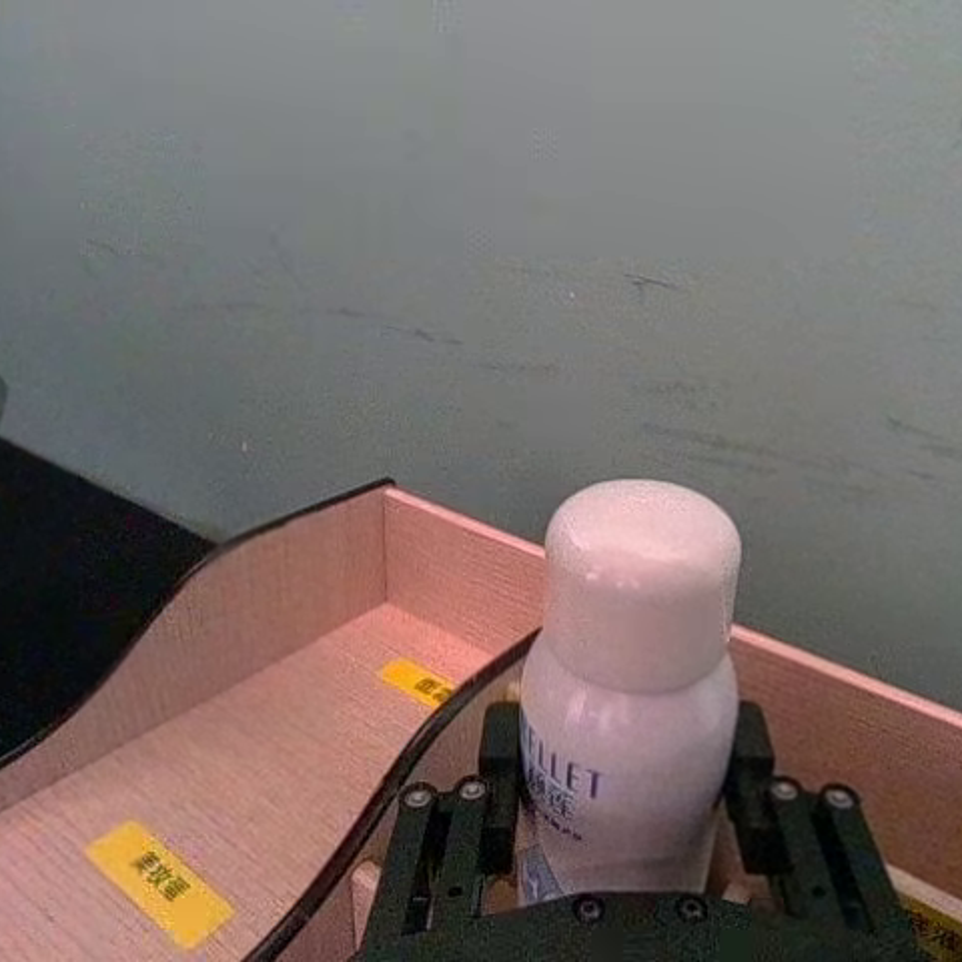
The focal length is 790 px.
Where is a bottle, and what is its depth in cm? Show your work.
Pixel: (632, 684)
Edge pixels: (522, 690), (738, 693)
Size in the image = sqrt((738 - 522)^2 + (693 - 690)^2) = 216 px
Real size: about 3.9 cm
Distance from the camera = focal length * real size / size in the image = 790 * 3.9 / 216 = 14.3 cm
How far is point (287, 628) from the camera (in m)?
0.299
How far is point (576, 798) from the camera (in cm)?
13.9
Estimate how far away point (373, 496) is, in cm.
31.7
